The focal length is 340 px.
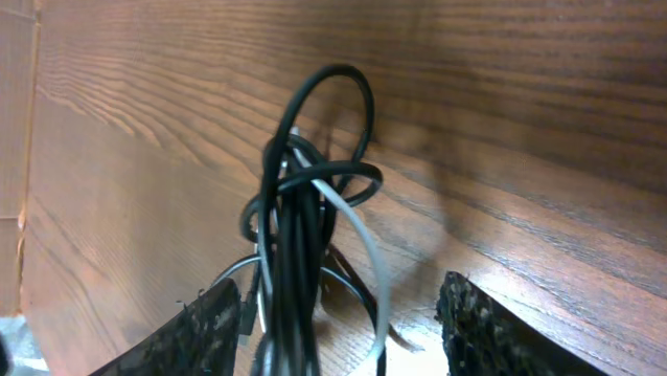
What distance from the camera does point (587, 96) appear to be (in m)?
0.126

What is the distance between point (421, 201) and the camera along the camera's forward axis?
16.6 centimetres

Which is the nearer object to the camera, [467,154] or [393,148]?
[467,154]

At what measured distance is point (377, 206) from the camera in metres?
0.181

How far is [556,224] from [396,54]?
0.107 meters

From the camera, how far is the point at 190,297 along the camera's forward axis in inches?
11.60

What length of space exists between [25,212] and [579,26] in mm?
892

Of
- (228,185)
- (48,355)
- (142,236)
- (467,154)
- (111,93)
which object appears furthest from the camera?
(48,355)

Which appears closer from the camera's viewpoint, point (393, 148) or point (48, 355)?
point (393, 148)

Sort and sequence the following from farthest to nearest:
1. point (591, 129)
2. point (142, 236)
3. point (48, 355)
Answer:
1. point (48, 355)
2. point (142, 236)
3. point (591, 129)

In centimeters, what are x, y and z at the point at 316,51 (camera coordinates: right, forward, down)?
(-1.1, 20.6, -8.3)

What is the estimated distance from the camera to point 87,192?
456 millimetres

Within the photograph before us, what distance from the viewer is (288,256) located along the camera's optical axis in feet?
0.322

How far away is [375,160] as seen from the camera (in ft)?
0.595

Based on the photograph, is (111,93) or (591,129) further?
(111,93)

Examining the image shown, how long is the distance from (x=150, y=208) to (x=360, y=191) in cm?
25.4

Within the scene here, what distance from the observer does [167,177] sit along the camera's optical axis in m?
0.318

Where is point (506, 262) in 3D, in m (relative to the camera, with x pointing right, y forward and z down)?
(0.073, 0.143, 0.031)

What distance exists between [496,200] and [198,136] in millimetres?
237

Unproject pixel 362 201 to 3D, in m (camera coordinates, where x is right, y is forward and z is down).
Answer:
(0.015, 0.184, 0.007)

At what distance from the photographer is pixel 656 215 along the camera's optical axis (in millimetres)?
115

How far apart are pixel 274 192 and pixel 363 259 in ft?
0.317

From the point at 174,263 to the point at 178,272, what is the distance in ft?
0.036
